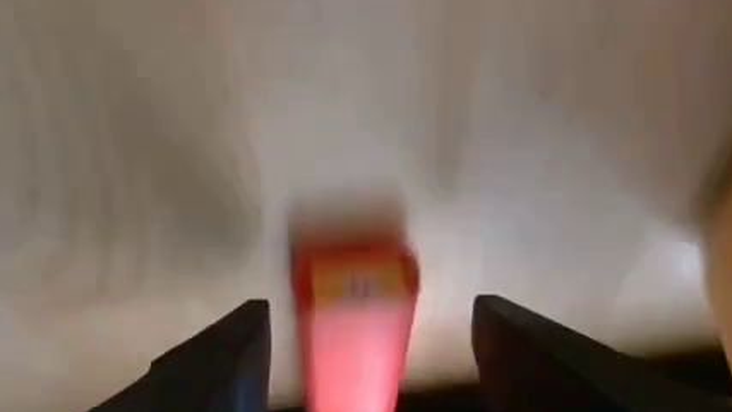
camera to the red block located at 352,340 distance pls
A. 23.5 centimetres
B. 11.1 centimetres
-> B
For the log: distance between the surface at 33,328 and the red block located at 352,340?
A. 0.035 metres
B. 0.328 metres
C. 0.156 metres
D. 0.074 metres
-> D
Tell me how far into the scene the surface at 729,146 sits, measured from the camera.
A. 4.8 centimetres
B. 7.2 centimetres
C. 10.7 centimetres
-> C
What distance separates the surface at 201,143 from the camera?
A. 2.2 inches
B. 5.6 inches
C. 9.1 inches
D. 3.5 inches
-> D
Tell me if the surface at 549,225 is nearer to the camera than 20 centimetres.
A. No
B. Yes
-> B
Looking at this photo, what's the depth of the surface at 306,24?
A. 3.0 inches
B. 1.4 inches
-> A
